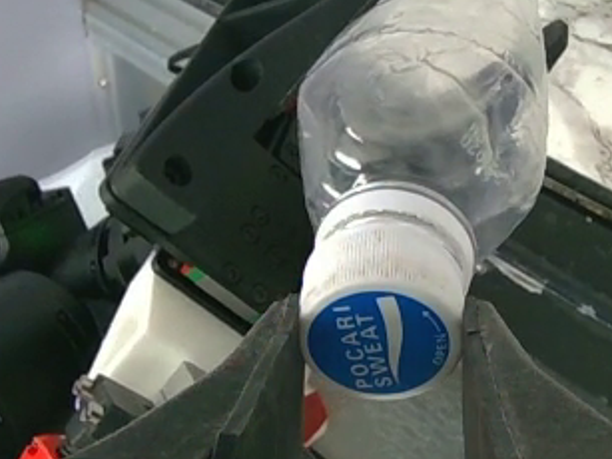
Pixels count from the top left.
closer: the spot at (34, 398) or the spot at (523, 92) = spot at (523, 92)
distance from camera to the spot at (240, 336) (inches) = 9.0
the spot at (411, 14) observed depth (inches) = 6.9
